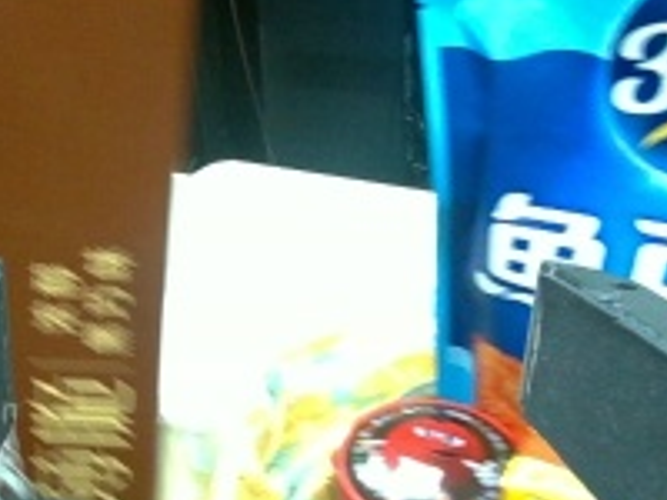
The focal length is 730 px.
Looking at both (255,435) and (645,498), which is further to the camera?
(255,435)

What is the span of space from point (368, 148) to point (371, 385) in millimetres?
1470

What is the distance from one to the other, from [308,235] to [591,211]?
264mm

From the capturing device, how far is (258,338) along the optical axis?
17.50 inches

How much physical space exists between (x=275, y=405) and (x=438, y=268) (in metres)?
0.08

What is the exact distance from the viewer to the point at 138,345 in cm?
14.9

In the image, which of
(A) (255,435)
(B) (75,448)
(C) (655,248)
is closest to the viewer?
(B) (75,448)

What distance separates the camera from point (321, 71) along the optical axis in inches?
65.10

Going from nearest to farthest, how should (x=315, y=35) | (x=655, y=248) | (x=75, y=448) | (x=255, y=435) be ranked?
1. (x=75, y=448)
2. (x=655, y=248)
3. (x=255, y=435)
4. (x=315, y=35)

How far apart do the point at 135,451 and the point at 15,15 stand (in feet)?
0.32

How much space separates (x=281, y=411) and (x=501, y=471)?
0.273ft

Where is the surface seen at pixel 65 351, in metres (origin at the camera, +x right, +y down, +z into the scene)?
(-0.057, 0.022, 0.146)

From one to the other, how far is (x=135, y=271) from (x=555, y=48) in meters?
0.15

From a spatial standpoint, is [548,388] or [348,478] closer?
[548,388]

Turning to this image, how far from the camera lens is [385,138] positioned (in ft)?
5.65

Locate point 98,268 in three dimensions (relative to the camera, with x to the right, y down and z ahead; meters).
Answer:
(-0.047, 0.004, 0.140)

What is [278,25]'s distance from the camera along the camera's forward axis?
160.6cm

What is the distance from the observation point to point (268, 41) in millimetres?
1624

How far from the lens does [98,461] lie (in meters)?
0.16

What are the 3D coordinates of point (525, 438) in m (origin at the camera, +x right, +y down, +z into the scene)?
(0.064, 0.065, 0.263)

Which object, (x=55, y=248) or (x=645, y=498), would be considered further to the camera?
(x=55, y=248)

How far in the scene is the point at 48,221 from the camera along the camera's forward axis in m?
0.14

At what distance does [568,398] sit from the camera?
0.312 feet
